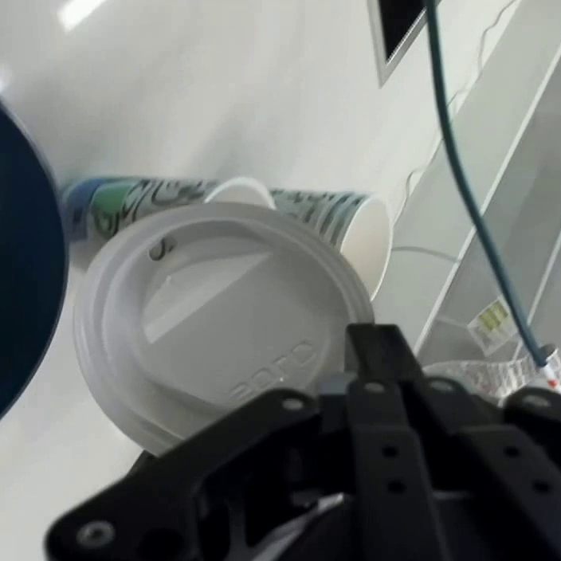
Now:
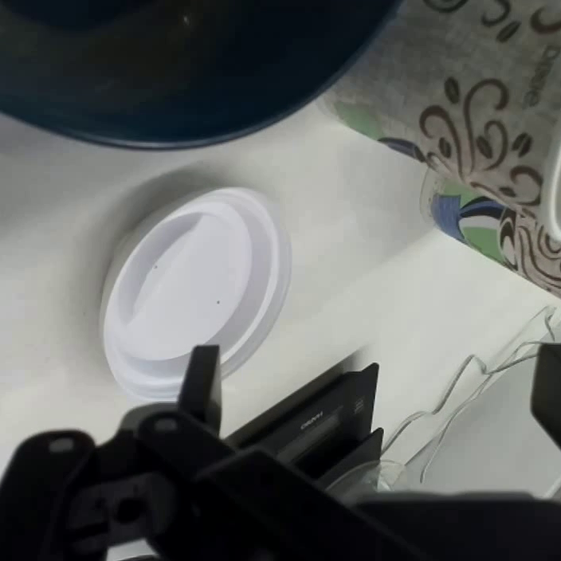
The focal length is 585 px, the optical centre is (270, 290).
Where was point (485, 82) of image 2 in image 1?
hidden
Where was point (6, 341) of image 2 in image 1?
out of view
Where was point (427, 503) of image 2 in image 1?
on the gripper
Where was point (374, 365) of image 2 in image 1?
hidden
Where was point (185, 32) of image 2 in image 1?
out of view
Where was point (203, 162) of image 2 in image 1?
hidden
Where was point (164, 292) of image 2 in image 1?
[38, 423]
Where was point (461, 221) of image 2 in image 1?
hidden
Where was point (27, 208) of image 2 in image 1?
out of view
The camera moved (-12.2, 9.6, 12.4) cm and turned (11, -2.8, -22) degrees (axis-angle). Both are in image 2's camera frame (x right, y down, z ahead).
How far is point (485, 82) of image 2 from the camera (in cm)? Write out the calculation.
In image 1: hidden, so can't triangulate
Depth ~ 17.9 cm
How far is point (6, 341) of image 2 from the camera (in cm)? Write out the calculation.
In image 1: out of view, so can't triangulate
Depth ~ 20.5 cm
